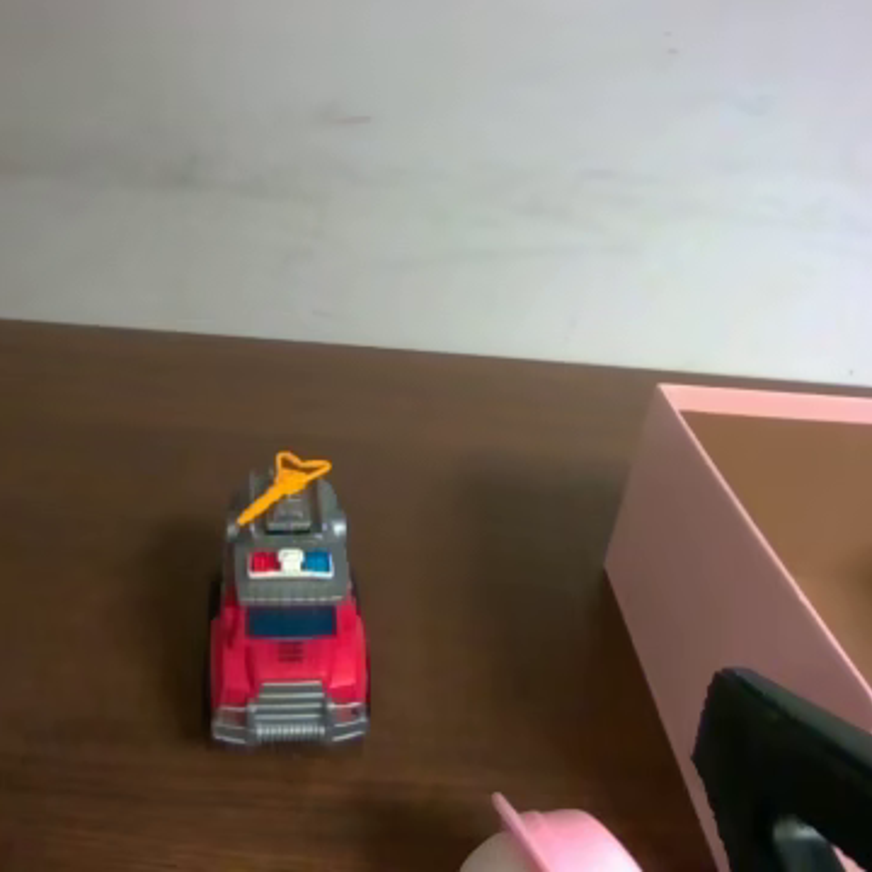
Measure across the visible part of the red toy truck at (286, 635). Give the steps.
True size: about 10.6 cm
Opposite edges: (280, 454), (290, 739)
Apparent size = sqrt((290 - 280)^2 + (739 - 454)^2) = 285 px
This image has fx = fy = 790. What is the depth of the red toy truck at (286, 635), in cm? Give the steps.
Depth = focal length * true size / apparent size = 790 * 10.6 / 285 = 29.4 cm
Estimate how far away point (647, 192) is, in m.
0.563
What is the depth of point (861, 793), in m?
0.068
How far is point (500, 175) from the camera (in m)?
0.565
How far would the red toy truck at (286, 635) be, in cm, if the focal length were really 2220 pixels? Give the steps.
Depth = focal length * true size / apparent size = 2220 * 10.6 / 285 = 82.6 cm
